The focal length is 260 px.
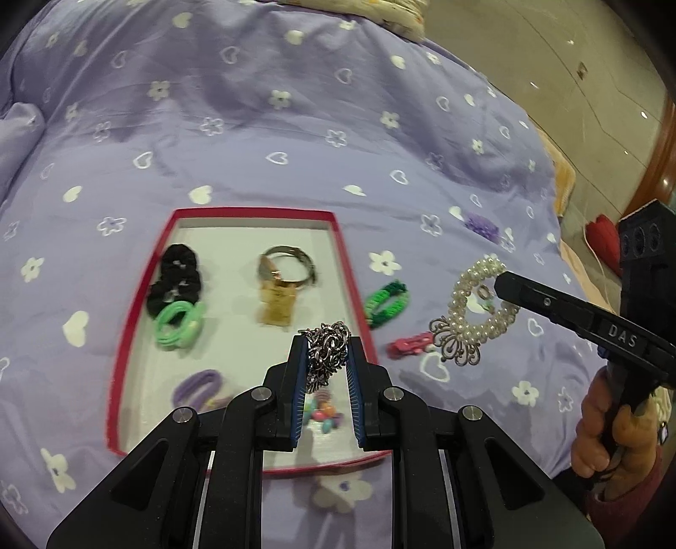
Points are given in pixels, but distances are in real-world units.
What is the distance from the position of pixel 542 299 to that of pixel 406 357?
6.01 inches

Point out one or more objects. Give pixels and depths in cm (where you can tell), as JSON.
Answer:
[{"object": "filigree metal charm", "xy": [457, 342], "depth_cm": 16.7}, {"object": "bracelet", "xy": [481, 291]}, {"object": "bunched silver chain", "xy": [327, 351]}, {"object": "metal bangle", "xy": [289, 263]}, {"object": "red-rimmed tray", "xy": [253, 213], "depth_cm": 32.0}, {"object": "black scrunchie", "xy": [175, 279], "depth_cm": 22.8}]

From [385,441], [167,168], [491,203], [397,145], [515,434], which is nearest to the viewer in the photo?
[385,441]

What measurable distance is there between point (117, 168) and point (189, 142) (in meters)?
0.141

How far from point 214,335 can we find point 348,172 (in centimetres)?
36.2

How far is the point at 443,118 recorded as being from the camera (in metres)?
0.508

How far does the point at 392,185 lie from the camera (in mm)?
483

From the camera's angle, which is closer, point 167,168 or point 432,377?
point 432,377

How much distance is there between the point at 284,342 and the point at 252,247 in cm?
13.3

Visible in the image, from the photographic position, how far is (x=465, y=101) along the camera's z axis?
51.8 centimetres

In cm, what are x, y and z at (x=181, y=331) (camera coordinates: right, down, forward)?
(-13.3, 4.8, 19.2)

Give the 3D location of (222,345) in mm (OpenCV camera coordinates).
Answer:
(-103, 63, 211)

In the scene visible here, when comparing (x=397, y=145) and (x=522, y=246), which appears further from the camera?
(x=522, y=246)

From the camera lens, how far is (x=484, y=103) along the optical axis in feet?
1.783

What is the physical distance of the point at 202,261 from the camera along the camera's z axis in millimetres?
271

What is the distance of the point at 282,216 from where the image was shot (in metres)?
0.332

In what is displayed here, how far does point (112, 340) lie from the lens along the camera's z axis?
0.567 feet

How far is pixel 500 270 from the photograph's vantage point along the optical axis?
0.158m
